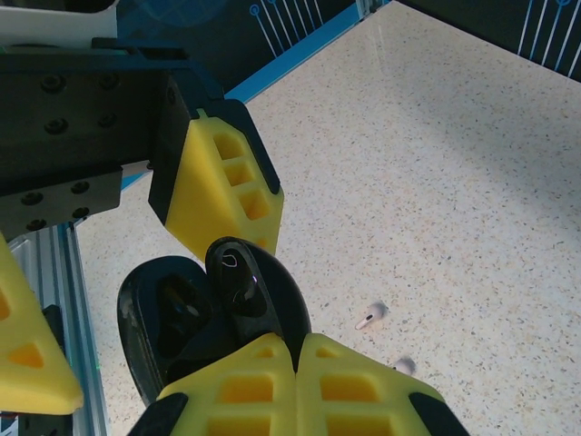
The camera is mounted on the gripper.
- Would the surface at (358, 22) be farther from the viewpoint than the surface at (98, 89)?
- yes
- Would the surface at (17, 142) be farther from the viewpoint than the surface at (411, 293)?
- no
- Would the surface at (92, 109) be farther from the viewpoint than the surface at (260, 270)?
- yes
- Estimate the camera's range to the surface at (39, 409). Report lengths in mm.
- roughly 77 mm
